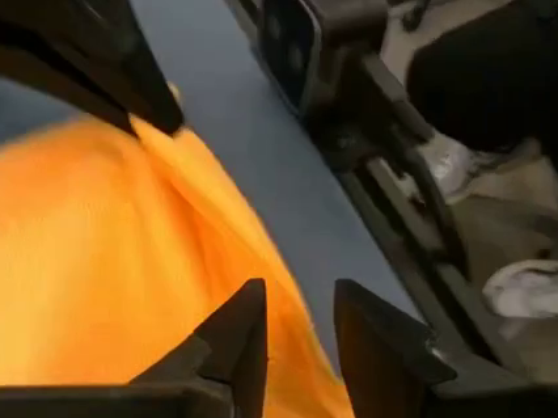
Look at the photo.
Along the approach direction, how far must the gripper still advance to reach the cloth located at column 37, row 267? Around 4.3 centimeters to go.
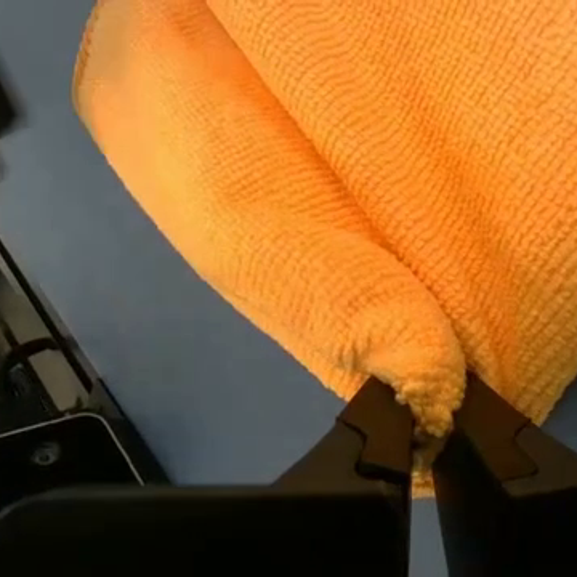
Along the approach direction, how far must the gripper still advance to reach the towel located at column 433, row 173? Around 1.2 centimeters to go.
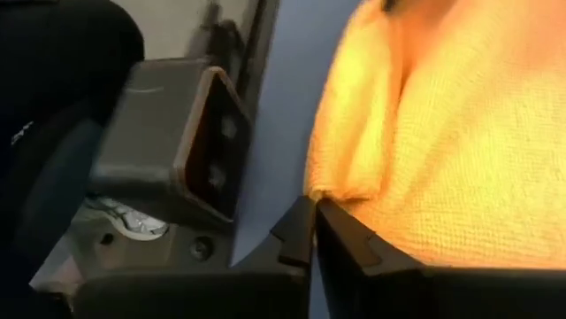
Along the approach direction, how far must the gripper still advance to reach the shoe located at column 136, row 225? Around 0.7 centimeters to go.
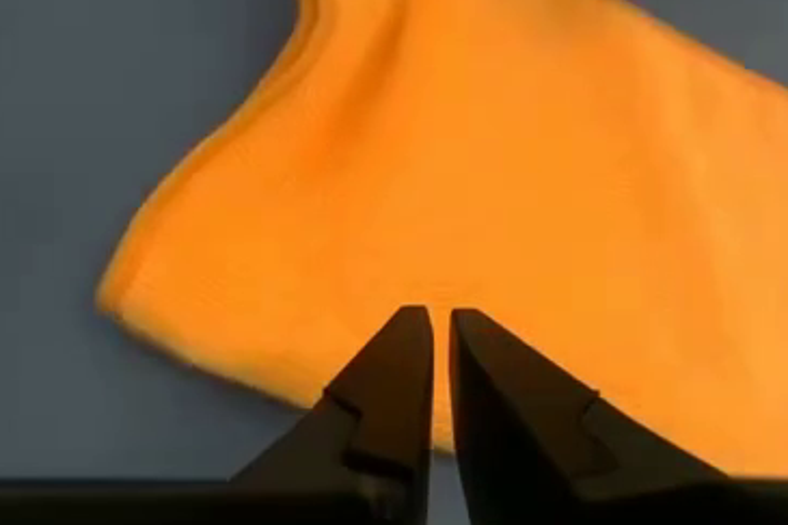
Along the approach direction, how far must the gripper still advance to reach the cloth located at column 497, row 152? Around 9.7 centimeters to go.
